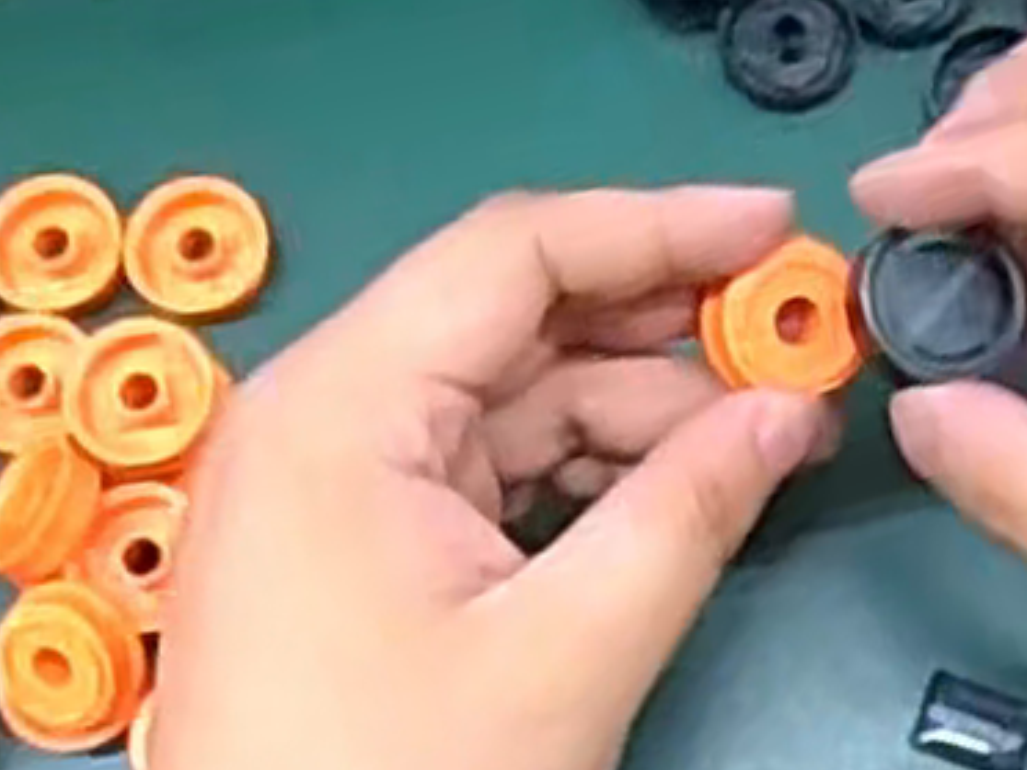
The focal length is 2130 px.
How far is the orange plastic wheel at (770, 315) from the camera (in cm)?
32.2
